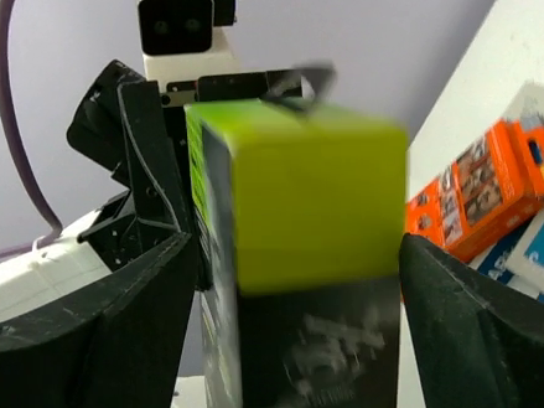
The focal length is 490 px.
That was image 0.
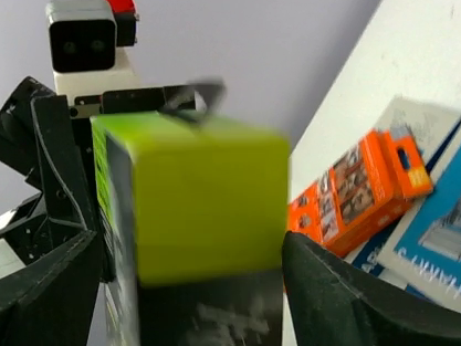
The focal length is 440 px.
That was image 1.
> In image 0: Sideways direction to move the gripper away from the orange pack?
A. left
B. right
A.
